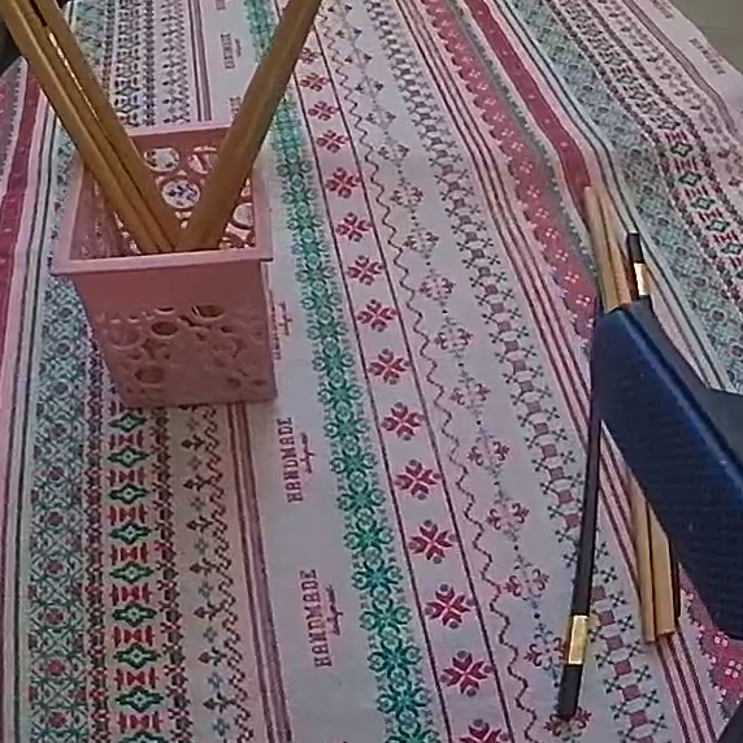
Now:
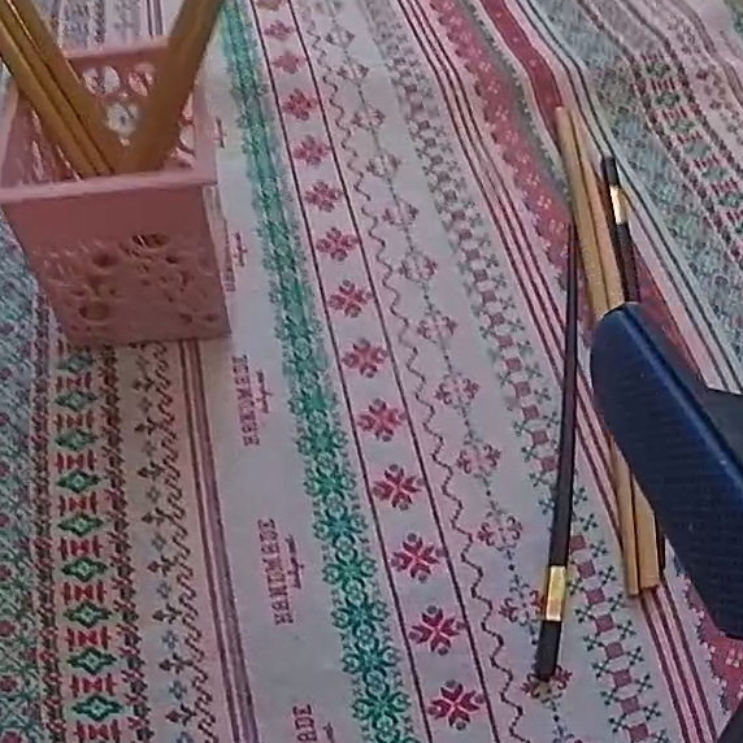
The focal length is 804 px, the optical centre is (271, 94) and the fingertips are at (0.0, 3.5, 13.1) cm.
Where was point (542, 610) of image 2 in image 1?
[564, 655]
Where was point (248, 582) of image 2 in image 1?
[290, 628]
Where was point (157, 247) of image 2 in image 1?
[213, 317]
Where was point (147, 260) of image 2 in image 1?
[203, 329]
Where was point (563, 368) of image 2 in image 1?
[587, 432]
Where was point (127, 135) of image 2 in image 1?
[185, 211]
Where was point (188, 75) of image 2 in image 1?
[249, 158]
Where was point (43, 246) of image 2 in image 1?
[105, 314]
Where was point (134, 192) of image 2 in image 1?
[195, 267]
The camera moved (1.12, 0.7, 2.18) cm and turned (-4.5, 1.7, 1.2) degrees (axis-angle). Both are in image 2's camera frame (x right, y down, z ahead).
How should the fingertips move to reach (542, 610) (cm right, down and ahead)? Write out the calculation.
In image 1: (564, 655)
Lens distortion: too large to triangulate
Depth by eye: about 22.0 cm
Right of the camera: about 9.2 cm
Down from the camera: about 17.5 cm
Offset = (right, down, depth) - fingertips = (9.2, 17.5, 22.0) - (0.0, 3.5, 13.1) = (9.2, 14.0, 8.9) cm
If I closed now, would that point be between the fingertips? no
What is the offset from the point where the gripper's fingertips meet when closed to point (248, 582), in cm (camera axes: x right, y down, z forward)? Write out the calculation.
In image 1: (290, 628)
Lens distortion: too large to triangulate
Depth by eye: about 24.1 cm
Right of the camera: about -0.8 cm
Down from the camera: about 16.9 cm
Offset = (right, down, depth) - fingertips = (-0.8, 16.9, 24.1) - (0.0, 3.5, 13.1) = (-0.8, 13.4, 11.0) cm
If I closed now, would that point be between the fingertips? no
